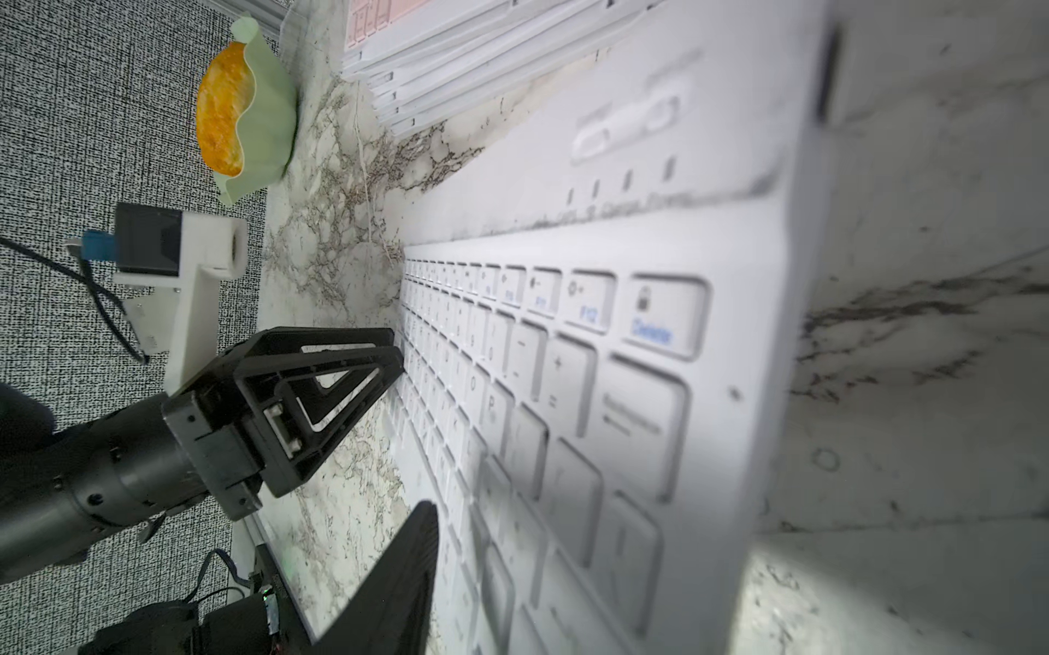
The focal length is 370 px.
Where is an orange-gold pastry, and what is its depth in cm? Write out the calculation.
Pixel: (224, 94)
Endpoints: (196, 103), (243, 110)
Span in the image = √((243 - 196)² + (110 - 103)²) = 48 px
Actual span ≈ 5.8 cm
Distance = focal length · actual span / span in the image = 370 · 5.8 / 48 = 44.7 cm
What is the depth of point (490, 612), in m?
0.083
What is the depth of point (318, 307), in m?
0.397
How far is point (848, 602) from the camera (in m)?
0.095
